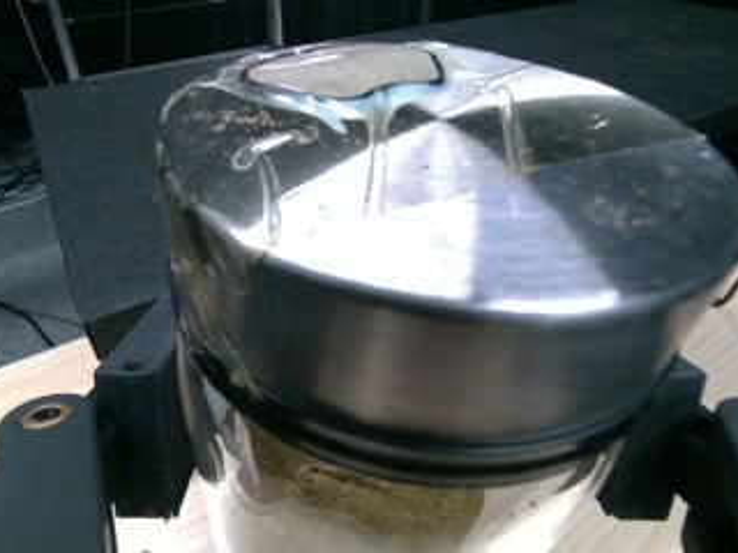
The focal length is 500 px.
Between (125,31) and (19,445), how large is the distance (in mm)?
1767

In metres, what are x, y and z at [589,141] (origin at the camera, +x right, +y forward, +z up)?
(0.028, 0.067, 0.017)

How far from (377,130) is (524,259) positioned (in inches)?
0.98

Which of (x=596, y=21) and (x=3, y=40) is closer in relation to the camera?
(x=596, y=21)

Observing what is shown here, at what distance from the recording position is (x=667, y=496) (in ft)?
0.270

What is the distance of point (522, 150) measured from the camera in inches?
2.50

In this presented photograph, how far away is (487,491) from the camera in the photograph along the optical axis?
59 mm

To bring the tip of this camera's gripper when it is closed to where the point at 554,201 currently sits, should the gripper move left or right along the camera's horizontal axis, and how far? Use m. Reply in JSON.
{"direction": "right", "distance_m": 0.020}

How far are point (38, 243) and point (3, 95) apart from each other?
534 millimetres

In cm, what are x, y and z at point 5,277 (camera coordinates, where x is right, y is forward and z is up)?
(-99.0, 128.0, -0.3)

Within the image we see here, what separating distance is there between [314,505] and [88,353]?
0.395m

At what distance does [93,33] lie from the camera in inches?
56.18

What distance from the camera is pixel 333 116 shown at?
64 mm

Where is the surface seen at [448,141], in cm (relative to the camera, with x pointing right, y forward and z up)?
(1.0, 6.2, 1.7)

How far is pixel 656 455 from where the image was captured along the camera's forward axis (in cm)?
7.9

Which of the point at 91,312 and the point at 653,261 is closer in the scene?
the point at 653,261

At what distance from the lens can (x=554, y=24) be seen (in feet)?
1.173

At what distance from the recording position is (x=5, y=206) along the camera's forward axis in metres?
1.538

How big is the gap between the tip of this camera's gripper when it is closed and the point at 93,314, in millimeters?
70

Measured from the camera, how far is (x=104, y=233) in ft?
0.485

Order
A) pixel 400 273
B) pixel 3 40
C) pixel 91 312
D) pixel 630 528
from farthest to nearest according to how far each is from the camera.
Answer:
1. pixel 3 40
2. pixel 630 528
3. pixel 91 312
4. pixel 400 273

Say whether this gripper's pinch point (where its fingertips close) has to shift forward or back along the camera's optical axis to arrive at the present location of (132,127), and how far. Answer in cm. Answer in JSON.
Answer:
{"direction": "forward", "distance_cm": 9.3}

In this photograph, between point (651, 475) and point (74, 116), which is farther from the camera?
point (74, 116)

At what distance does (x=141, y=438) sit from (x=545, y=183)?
65 mm

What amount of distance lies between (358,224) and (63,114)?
221 millimetres

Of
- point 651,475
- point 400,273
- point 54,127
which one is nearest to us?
point 400,273

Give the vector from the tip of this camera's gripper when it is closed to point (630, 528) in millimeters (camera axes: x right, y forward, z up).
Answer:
(152, 190, -140)
